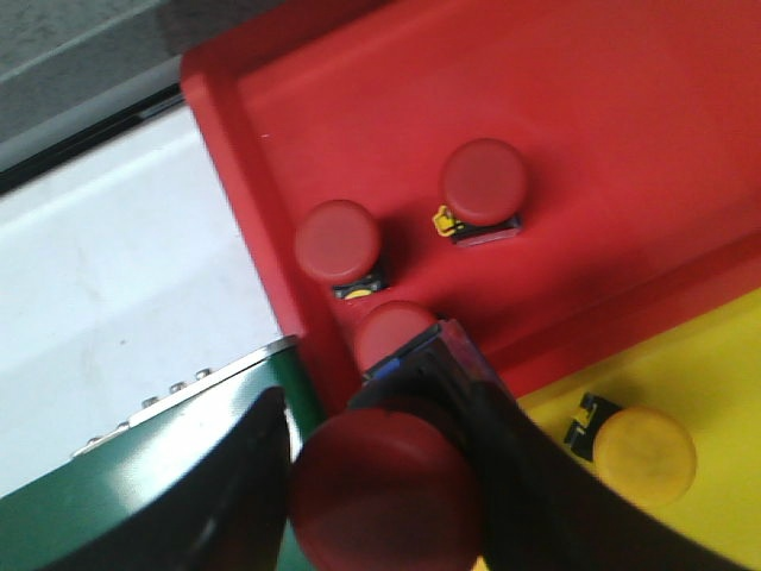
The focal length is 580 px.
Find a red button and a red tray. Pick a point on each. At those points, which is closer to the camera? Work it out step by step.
Red button: at (484, 177), depth ≈ 25.4 cm
Red tray: at (627, 106), depth ≈ 32.6 cm
Compare the depths: 25.4 < 32.6
Closer: red button
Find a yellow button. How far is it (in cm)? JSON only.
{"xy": [643, 452], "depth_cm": 23.2}
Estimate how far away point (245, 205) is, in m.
0.316
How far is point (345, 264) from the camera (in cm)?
25.5
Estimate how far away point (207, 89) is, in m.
0.330
